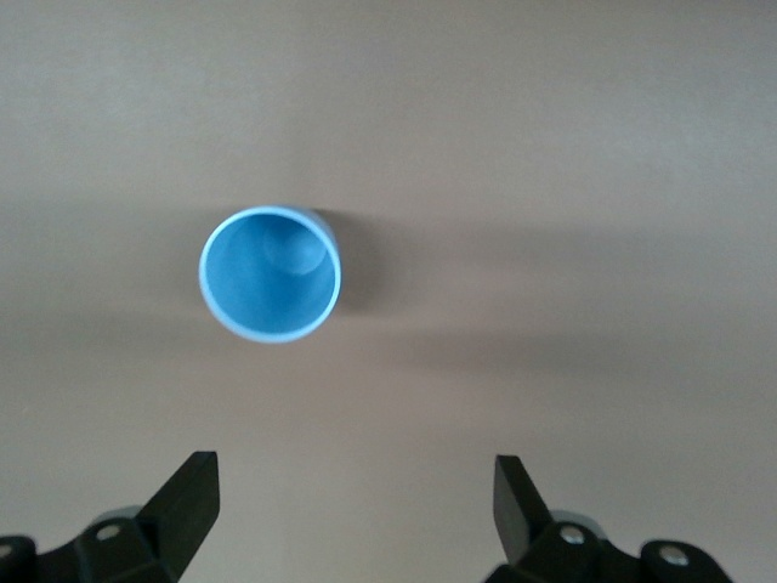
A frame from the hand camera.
Input: how far ahead of the gripper tips is the cup along its axis
Use centimeters.
Output: Approximately 20.4 cm.
Input: Checking alignment with the cup: does the arm go left or right?
Output: Left.
